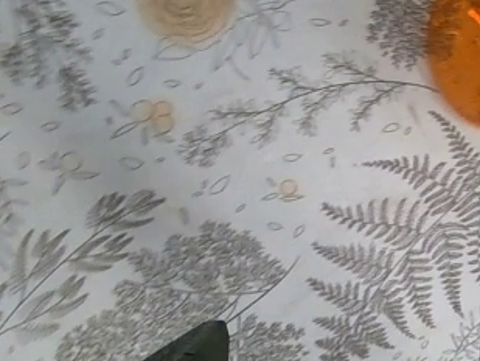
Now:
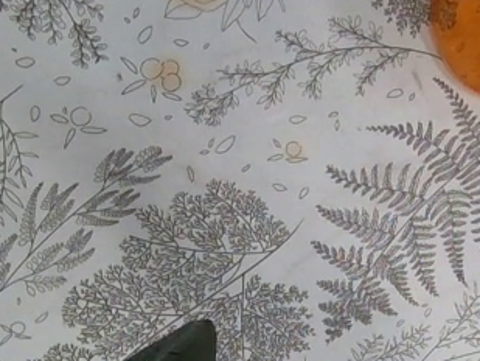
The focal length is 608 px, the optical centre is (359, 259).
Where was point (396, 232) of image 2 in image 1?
[393, 267]
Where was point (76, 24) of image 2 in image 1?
[64, 68]
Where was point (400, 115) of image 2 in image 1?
[395, 150]
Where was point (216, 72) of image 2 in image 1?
[209, 112]
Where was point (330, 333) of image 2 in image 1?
out of view
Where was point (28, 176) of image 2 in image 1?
[18, 224]
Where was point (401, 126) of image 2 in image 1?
[397, 161]
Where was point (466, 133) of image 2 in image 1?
[463, 165]
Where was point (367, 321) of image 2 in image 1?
[364, 355]
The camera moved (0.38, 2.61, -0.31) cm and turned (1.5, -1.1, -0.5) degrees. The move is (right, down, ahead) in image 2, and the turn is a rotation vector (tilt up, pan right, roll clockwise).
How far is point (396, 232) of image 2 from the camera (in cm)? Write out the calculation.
In image 1: (393, 267)
Lens distortion: small
Corrected for the turn = (393, 267) rotated by (-1.5, 1.1, 0.5) degrees = (405, 283)
Parallax in y = 283 - 232 = 51 px
Pixels from centre = 283 - 259 = 24 px
Depth = (focal length * move down - pixels from centre * move ahead) / parallax = (608 * 2.61 - 24 * (-0.31)) / 51 = (1586.88 - (-7.44)) / 51 = 1594.32 / 51 = 31.3 cm
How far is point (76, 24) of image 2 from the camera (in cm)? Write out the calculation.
In image 1: (64, 68)
Lens distortion: small
Corrected for the turn = (64, 68) rotated by (-1.5, 1.1, 0.5) degrees = (82, 85)
Parallax in y = 85 - 24 = 61 px
Pixels from centre = 85 - 259 = -174 px
Depth = (focal length * move down - pixels from centre * move ahead) / parallax = (608 * 2.61 - (-174) * (-0.31)) / 61 = (1586.88 - 53.94) / 61 = 1532.94 / 61 = 25.1 cm
